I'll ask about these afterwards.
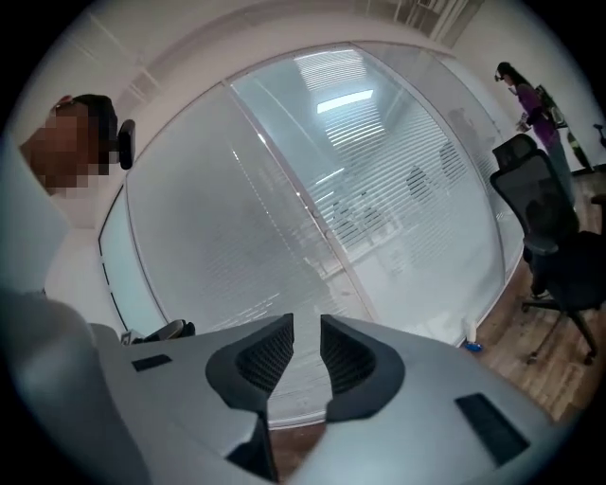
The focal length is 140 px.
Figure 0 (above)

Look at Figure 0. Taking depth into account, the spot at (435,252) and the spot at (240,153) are 102.7 cm apart.
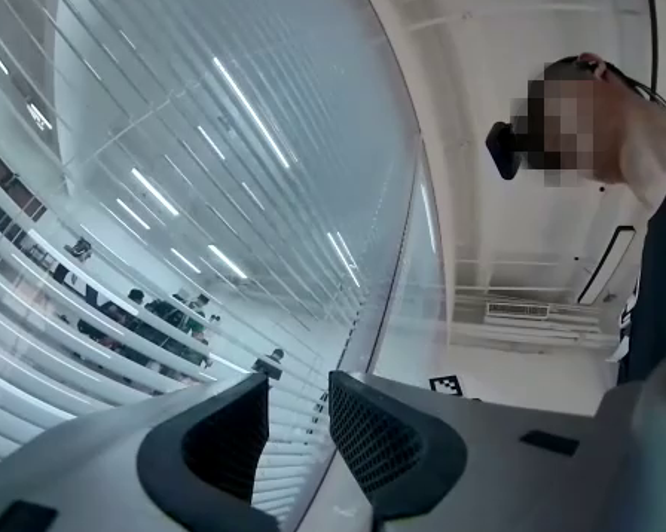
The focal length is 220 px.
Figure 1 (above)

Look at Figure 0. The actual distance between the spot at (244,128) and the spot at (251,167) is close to 24.0 cm.
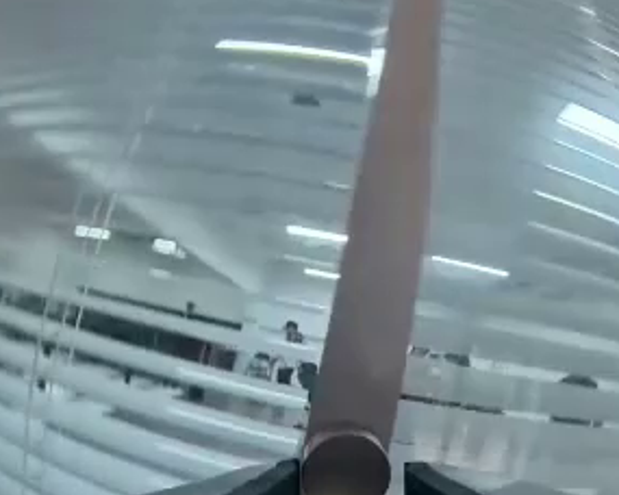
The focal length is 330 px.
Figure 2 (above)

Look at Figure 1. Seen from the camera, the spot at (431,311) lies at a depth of 128.6 cm.
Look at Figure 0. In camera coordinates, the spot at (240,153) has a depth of 57.9 cm.
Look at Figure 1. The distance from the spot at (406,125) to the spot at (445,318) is 196.8 cm.
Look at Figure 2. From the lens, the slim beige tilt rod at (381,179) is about 14.4 cm away.
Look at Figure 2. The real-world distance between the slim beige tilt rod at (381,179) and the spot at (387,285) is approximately 4.8 cm.
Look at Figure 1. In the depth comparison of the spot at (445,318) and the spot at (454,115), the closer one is the spot at (454,115).
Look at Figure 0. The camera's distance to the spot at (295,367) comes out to 60.5 cm.
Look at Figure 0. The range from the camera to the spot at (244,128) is 57.1 cm.
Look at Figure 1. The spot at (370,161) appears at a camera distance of 48.5 cm.
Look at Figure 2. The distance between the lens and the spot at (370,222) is 13.7 cm.
